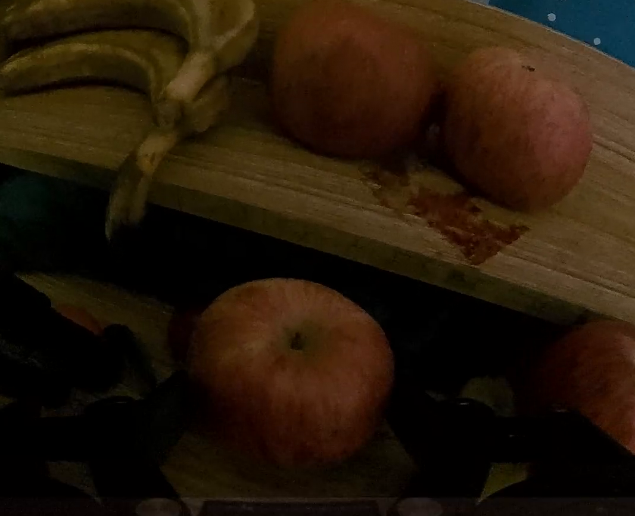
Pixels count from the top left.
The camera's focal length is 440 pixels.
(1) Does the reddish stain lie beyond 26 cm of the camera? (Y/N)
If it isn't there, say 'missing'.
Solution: N.
